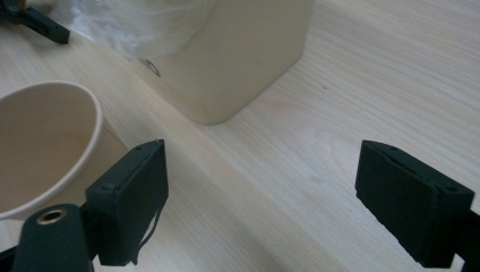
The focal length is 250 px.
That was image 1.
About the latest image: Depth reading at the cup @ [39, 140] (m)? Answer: Approx. 0.151 m.
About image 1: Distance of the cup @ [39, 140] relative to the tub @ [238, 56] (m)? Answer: Approx. 0.136 m.
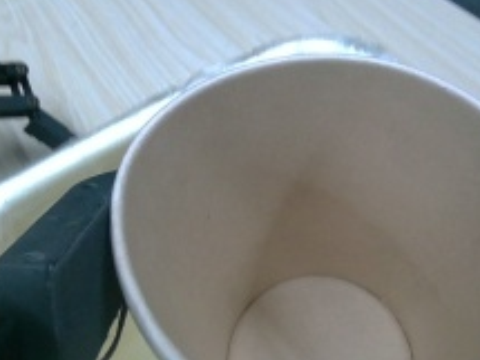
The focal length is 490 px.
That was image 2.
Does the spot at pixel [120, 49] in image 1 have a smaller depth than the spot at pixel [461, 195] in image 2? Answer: No.
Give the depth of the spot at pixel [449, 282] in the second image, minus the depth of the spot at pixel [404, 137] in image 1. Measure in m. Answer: -0.089 m.
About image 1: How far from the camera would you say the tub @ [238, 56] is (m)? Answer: Approx. 0.165 m.
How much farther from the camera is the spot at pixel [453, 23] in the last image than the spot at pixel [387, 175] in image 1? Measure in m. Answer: 0.349 m.
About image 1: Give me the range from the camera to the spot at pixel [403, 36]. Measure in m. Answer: Approx. 0.247 m.
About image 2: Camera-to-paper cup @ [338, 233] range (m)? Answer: Approx. 0.140 m.
